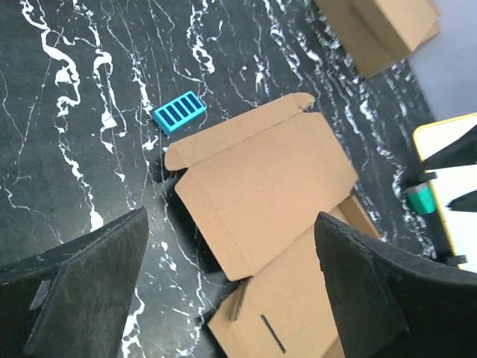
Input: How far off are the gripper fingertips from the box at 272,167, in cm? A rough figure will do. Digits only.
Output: 21
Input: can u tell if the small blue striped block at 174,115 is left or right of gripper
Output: left
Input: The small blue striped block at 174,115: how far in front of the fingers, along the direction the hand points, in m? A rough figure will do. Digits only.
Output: 0.19
